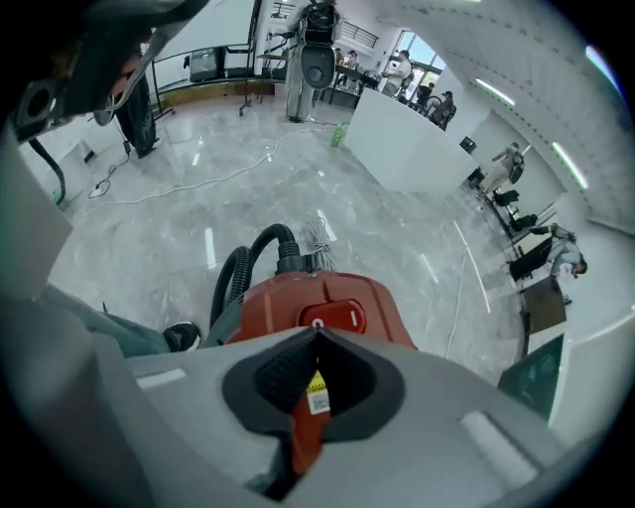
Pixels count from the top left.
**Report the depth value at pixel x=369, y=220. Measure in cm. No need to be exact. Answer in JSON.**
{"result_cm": 83}

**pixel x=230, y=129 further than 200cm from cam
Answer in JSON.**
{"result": false}

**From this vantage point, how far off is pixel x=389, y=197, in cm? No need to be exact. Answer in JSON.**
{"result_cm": 102}

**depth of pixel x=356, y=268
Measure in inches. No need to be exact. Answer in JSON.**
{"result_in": 26}

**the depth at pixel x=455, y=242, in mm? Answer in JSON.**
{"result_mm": 1054}

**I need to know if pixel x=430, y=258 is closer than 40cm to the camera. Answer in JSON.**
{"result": false}

